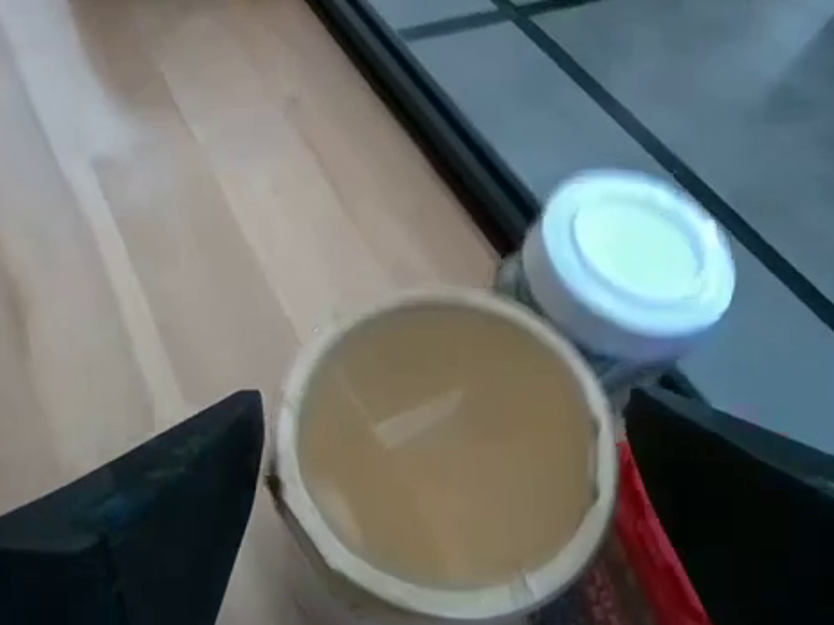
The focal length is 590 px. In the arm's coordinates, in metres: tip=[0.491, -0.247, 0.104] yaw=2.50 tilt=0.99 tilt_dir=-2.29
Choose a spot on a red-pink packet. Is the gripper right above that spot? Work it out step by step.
Red-pink packet: pixel (652, 568)
Where the gripper would land: (441, 426)
Gap right in the picture ≈ 0.050 m
Gap up in the picture ≈ -0.018 m
Picture right, in the arm's axes = (cos(yaw), sin(yaw)) = (cos(2.50), sin(2.50)) = (-0.801, 0.598)
Picture up, in the arm's axes = (-sin(yaw), cos(yaw)) = (-0.598, -0.801)
Move = gap right · picture right + gap up · picture up = 0.050 · (-0.801, 0.598) + (-0.018) · (-0.598, -0.801) = (-0.029, 0.044) m
Target = tip + move = (0.491, -0.247) + (-0.029, 0.044) = (0.462, -0.203) m
Length of the move = √((-0.029)² + 0.044²) = 0.053 m
Lined up (within 0.02 m)? 0.053 ≥ 0.02, so no
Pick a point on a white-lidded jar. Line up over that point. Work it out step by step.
White-lidded jar: pixel (636, 253)
Where the gripper would land: (441, 426)
Gap right in the picture ≈ 0.044 m
Gap up in the picture ≈ 0.040 m
Picture right, in the arm's axes = (cos(yaw), sin(yaw)) = (cos(2.50), sin(2.50)) = (-0.801, 0.598)
Picture up, in the arm's axes = (-sin(yaw), cos(yaw)) = (-0.598, -0.801)
Move = gap right · picture right + gap up · picture up = 0.044 · (-0.801, 0.598) + 0.040 · (-0.598, -0.801) = (-0.059, -0.006) m
Target = tip + move = (0.491, -0.247) + (-0.059, -0.006) = (0.432, -0.253) m
Length of the move = √((-0.059)² + (-0.006)²) = 0.059 m
Lined up before moving (within 0.02 m)? 0.059 ≥ 0.02, so no
